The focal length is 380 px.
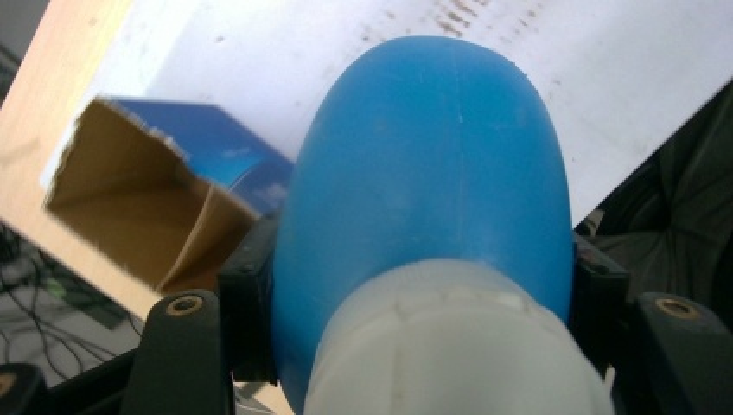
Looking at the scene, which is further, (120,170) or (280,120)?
(280,120)

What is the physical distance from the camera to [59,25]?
40.3cm

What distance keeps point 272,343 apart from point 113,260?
25.2 centimetres

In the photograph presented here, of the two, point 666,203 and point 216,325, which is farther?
point 666,203

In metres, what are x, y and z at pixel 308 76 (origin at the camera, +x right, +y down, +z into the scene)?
(-0.060, -0.135, 0.385)

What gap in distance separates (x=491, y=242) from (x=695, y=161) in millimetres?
590

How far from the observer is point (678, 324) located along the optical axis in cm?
6.5

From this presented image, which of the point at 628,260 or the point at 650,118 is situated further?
the point at 628,260

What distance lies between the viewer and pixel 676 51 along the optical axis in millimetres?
351

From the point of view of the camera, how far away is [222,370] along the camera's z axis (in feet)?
0.185

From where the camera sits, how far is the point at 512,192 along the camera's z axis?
0.072m

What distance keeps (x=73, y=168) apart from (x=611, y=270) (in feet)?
1.080

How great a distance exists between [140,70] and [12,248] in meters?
1.231

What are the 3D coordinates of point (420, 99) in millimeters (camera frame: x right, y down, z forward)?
(11, -22, 77)

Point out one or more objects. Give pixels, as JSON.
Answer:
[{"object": "white cap", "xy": [448, 344]}]

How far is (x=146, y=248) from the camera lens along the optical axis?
302 mm

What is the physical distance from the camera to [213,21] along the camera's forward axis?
1.242 ft

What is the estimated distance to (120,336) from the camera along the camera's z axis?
127.0 cm
